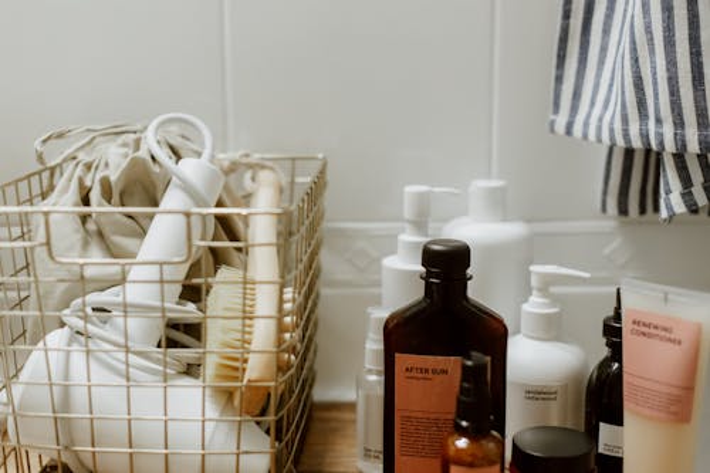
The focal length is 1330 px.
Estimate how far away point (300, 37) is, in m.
1.04
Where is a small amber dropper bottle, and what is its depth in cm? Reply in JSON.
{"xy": [473, 423], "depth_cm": 79.1}
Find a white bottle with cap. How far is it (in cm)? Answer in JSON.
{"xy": [544, 362], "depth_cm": 89.7}
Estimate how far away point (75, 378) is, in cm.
84.3
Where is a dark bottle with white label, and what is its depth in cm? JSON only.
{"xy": [608, 398], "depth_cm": 88.5}
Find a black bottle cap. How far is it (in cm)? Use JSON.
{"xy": [473, 395], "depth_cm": 78.7}
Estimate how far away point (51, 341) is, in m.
0.85
